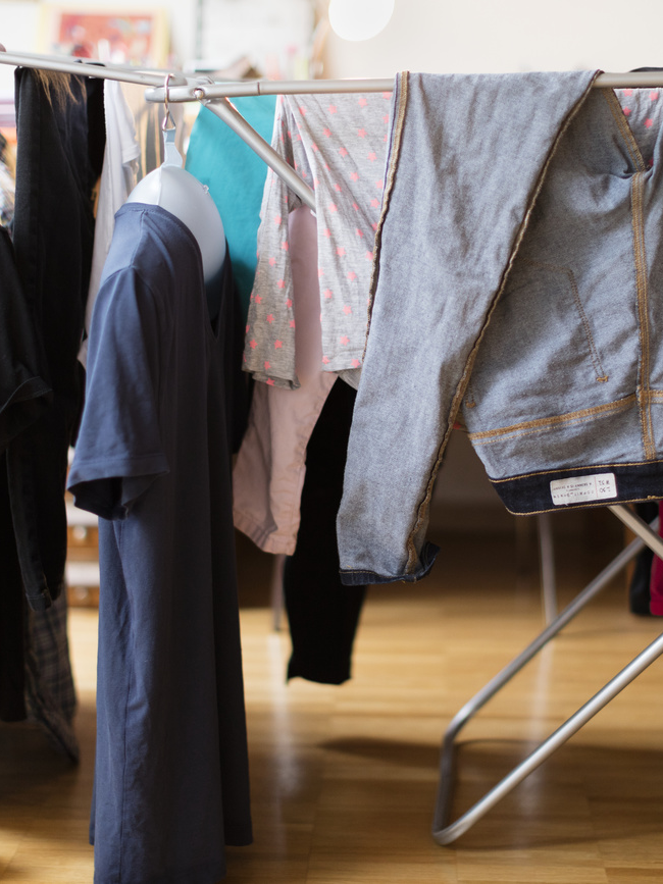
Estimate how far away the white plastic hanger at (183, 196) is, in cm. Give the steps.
Endpoints: (168, 75), (214, 317)
True size: about 31.4 cm
Size in the image = sqrt((214 - 168)^2 + (317 - 75)^2) = 246 px
Focal length: about 900 px
Distance from the camera = focal length * true size / size in the image = 900 * 31.4 / 246 = 114.9 cm
